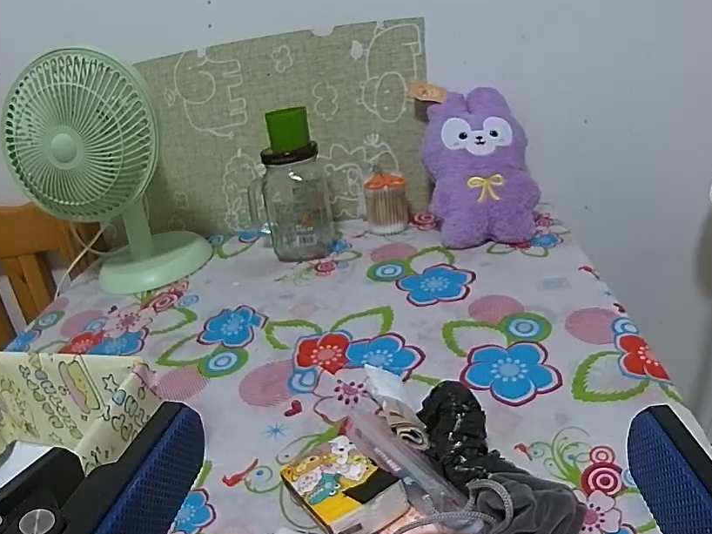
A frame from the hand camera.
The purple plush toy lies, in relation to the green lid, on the right side of it in the image.
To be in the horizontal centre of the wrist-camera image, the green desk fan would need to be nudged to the right.
